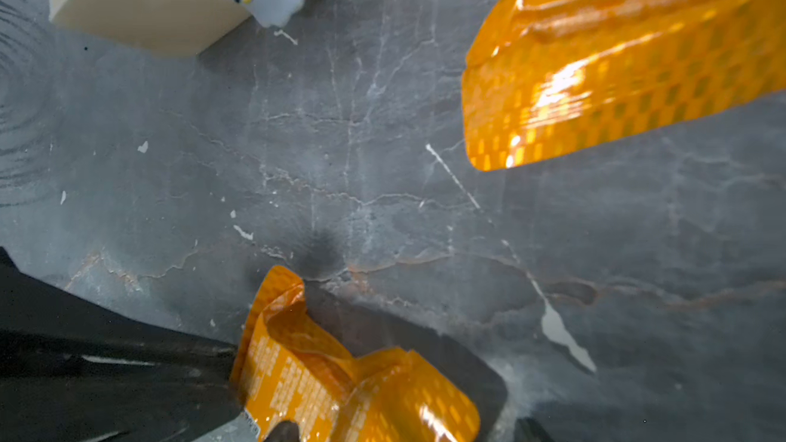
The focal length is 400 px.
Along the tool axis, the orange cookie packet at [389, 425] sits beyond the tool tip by 7 mm.
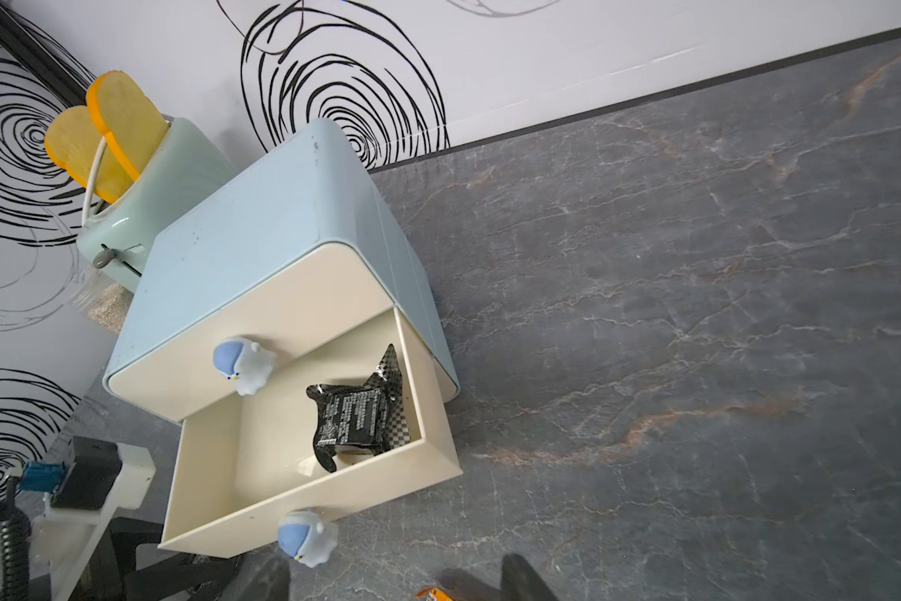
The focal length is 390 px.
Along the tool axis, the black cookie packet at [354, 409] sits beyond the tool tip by 134 mm.
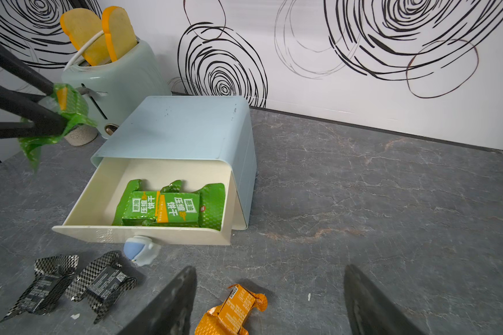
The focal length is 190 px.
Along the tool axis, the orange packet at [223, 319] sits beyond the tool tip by 70 mm.
